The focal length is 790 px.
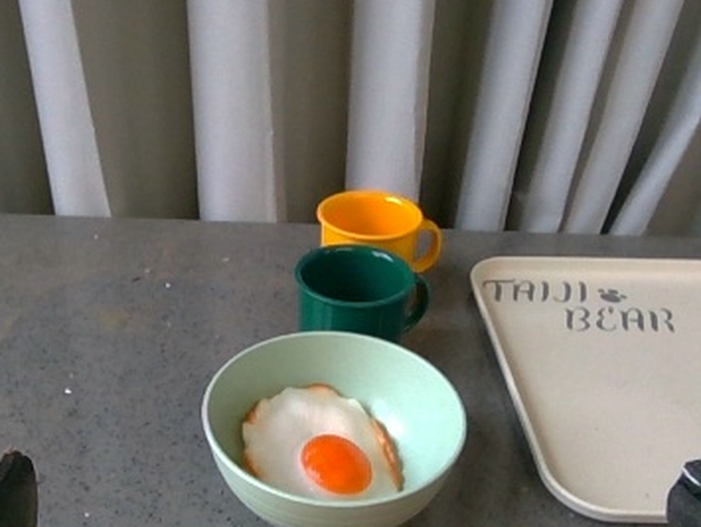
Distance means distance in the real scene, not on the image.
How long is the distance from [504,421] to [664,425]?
9.6cm

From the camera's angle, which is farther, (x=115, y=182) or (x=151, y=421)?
(x=115, y=182)

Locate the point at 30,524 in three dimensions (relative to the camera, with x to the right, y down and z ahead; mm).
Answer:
(-40, 33, 94)

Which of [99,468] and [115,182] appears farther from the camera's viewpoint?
[115,182]

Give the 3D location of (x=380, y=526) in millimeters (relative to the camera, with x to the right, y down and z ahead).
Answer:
(13, 119, 351)

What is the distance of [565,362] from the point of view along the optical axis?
538 mm

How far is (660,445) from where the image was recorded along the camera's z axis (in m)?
0.468

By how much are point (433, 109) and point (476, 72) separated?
0.045 metres

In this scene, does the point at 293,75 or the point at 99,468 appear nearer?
the point at 99,468

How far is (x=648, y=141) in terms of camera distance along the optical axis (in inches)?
27.28

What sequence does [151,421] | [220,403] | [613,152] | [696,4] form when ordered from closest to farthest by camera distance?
[220,403] → [151,421] → [696,4] → [613,152]

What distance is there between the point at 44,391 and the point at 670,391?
0.395 m

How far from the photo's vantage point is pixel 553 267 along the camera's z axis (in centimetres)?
64.6

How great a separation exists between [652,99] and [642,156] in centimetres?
5.5

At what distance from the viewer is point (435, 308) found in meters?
0.589

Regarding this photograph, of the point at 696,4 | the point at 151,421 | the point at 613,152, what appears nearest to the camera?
the point at 151,421

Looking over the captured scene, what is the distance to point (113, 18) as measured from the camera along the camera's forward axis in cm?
61.1

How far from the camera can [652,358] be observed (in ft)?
1.801

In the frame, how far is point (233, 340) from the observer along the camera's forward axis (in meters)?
0.535

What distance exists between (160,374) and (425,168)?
0.319 metres

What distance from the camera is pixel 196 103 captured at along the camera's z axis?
65.2cm

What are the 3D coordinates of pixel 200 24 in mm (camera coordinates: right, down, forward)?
(-115, -182, 605)

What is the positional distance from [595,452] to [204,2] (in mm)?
415
